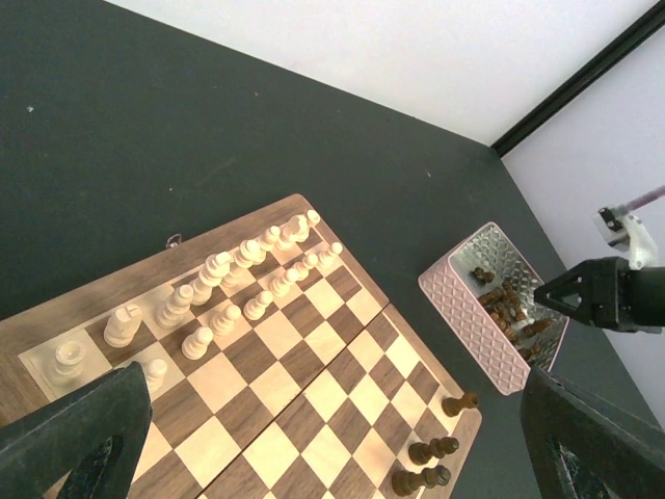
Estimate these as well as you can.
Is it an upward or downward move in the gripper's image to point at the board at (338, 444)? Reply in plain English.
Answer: It's down.
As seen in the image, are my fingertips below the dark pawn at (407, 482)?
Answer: No.
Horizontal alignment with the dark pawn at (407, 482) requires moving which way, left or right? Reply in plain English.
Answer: Right, judging by the image.
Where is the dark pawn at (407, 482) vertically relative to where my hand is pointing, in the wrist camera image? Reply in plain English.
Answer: Around 20.5 centimeters down, I think.
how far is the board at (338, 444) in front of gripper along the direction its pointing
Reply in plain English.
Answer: Something like 13.2 centimeters.
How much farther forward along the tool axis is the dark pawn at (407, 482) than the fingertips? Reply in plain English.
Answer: 12.0 centimeters from the fingertips.
